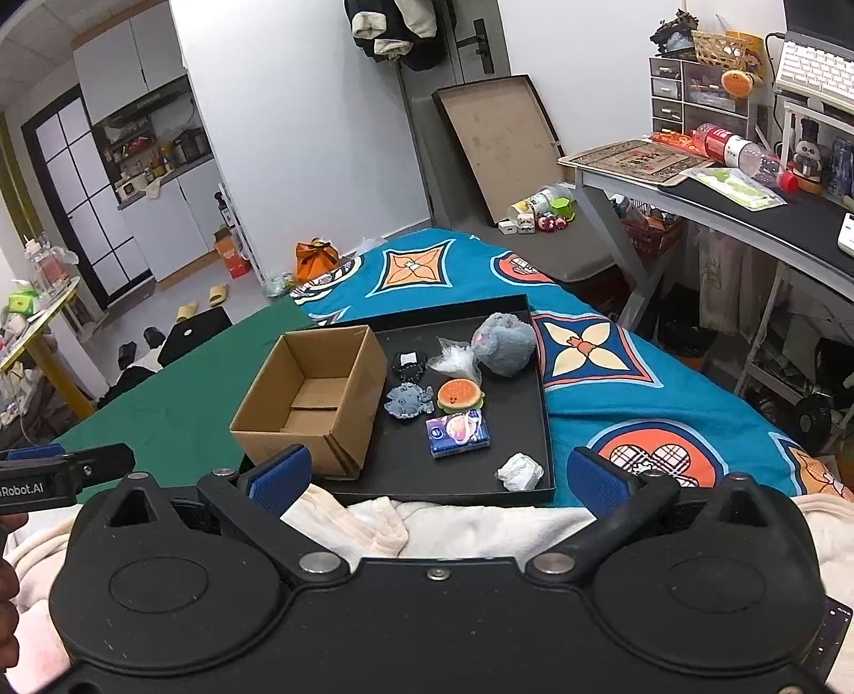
Q: Check whether the width of the plush toy near (502, 343) is under 7 in.
A. No B. Yes
A: B
Q: How far from the camera would you say the blue patterned blanket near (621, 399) is?
A. 19 in B. 10 in
A: A
Q: Find the real distance, not the image one, between the cardboard box near (315, 394) and the green sheet near (173, 420).
A. 14 in B. 27 in
A: A
Q: how far is the plush toy near (502, 343) from the white tissue near (520, 473) in real life
A. 4 in B. 12 in C. 7 in D. 2 in
A: C
